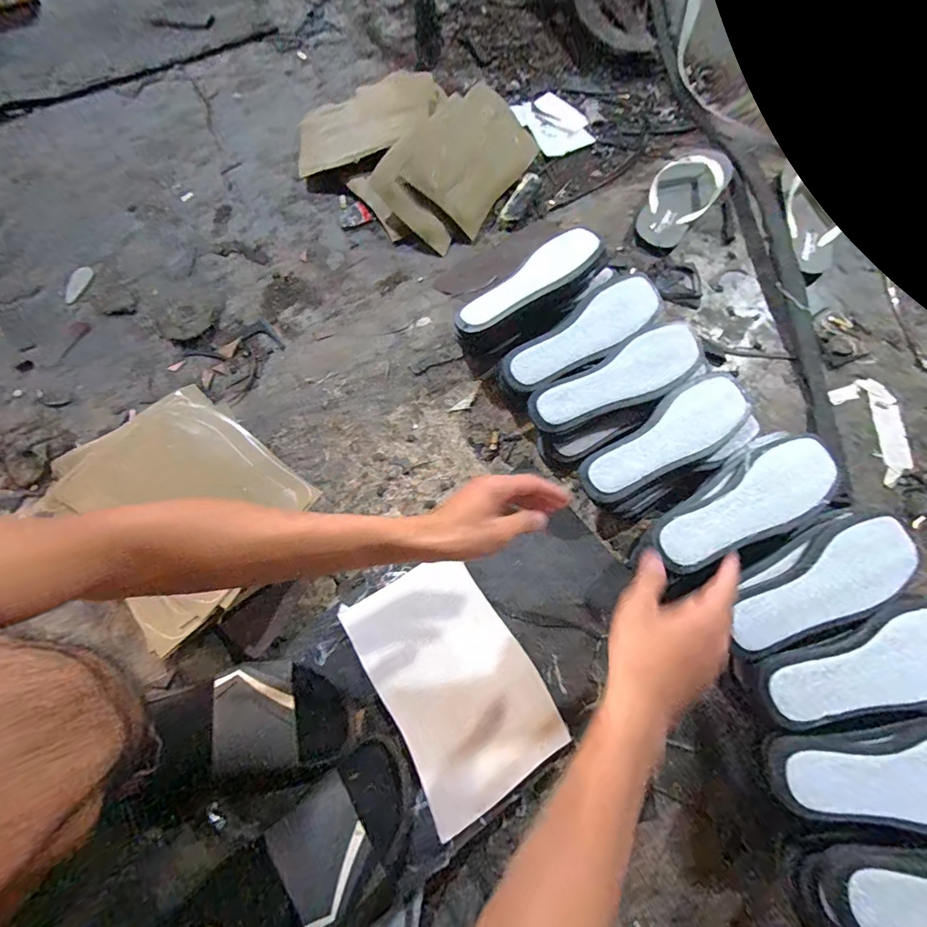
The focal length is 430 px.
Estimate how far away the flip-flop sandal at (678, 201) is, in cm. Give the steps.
Edges: (722, 153), (640, 242)
Real span ~ 20.5 cm
Span in the image = sqrt((722 - 640)**2 + (242 - 153)**2) = 121 px
Distance from the camera = focal length * real span / span in the image = 430 * 20.5 / 121 = 72.9 cm
